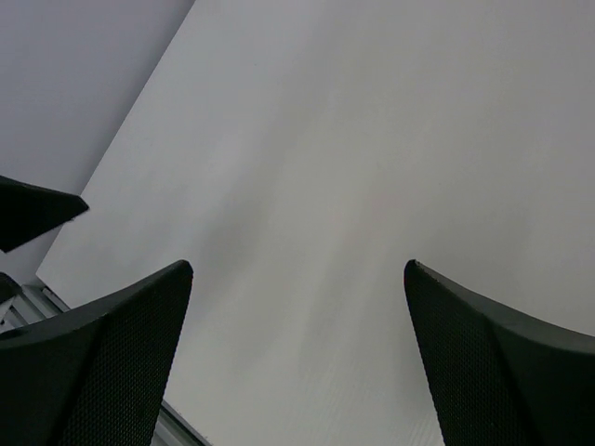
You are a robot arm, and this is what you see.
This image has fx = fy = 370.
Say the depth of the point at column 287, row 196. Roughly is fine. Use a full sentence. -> Relative to the camera, the point at column 287, row 196 sits at a depth of 17 inches.
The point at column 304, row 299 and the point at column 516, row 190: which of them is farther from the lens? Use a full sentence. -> Of the pair the point at column 304, row 299 and the point at column 516, row 190, the one farther out is the point at column 304, row 299.
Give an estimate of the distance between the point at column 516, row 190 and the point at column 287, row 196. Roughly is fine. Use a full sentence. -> In the real scene, the point at column 516, row 190 and the point at column 287, row 196 are separated by 9 inches, point to point.
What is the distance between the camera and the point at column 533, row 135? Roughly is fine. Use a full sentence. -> Along the camera's viewing axis, the point at column 533, row 135 is 12 inches out.
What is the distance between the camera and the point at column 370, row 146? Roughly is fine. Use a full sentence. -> The distance from the camera to the point at column 370, row 146 is 16 inches.
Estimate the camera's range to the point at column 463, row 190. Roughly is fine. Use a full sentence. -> The depth of the point at column 463, row 190 is 13 inches.
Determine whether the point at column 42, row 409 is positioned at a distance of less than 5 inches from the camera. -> Yes.
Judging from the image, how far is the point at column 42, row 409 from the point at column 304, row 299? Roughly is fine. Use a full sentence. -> Going straight from the point at column 42, row 409 to the point at column 304, row 299 covers 12 inches.
